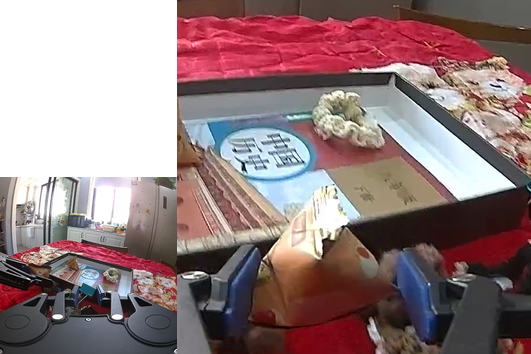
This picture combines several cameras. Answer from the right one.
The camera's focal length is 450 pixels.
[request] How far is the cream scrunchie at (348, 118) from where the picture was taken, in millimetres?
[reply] 405
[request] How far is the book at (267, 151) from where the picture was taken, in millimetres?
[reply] 361
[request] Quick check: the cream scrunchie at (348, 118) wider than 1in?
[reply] Yes.
